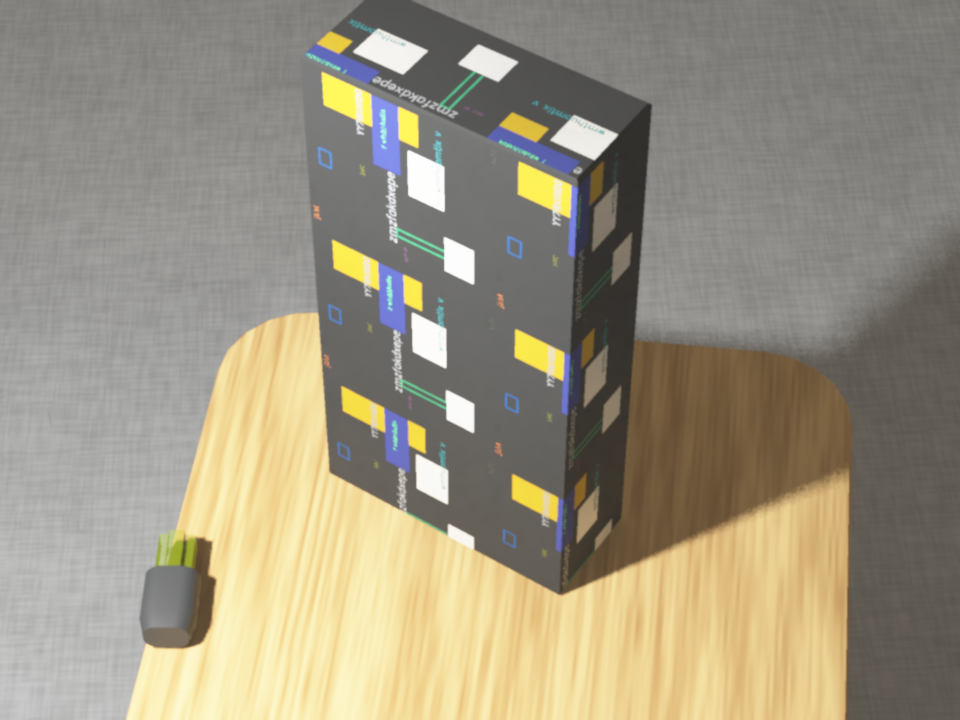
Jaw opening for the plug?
1.7 cm.
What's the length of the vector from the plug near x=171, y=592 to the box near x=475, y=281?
14.9 cm.
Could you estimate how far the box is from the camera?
66.6 cm.
